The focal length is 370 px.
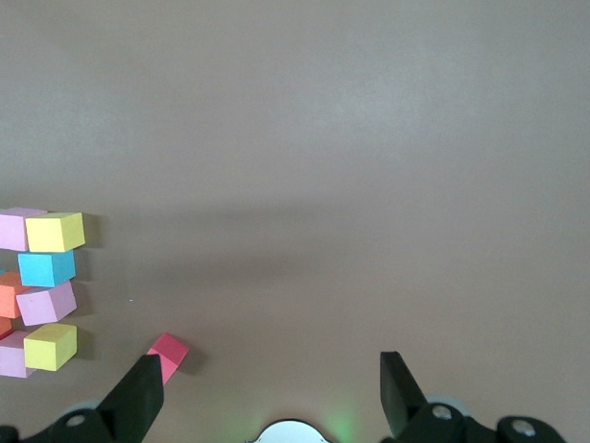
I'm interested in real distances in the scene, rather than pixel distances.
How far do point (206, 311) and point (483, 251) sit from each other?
51.5 centimetres

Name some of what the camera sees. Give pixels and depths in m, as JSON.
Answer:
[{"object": "red block", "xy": [167, 354], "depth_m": 0.679}]

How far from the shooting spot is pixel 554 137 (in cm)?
60.4

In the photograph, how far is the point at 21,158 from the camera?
2.198 ft

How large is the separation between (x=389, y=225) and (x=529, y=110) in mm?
292

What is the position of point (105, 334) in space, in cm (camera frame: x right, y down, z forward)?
(-37.5, 22.4, 73.0)

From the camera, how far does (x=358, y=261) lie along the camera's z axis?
0.666 m

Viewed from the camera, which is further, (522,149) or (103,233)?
(103,233)

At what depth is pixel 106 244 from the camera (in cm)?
69.2

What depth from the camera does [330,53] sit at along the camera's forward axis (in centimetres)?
60.2

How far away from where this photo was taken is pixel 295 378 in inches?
28.35

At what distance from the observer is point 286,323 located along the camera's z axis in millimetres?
699

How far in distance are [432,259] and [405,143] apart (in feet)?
0.689

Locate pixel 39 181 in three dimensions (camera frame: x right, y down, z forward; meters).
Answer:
(-0.467, -0.074, 0.676)

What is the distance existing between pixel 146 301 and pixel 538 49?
803 millimetres

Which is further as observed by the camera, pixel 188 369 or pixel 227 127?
pixel 188 369

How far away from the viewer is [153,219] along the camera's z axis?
676 millimetres

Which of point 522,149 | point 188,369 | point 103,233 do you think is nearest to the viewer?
point 522,149
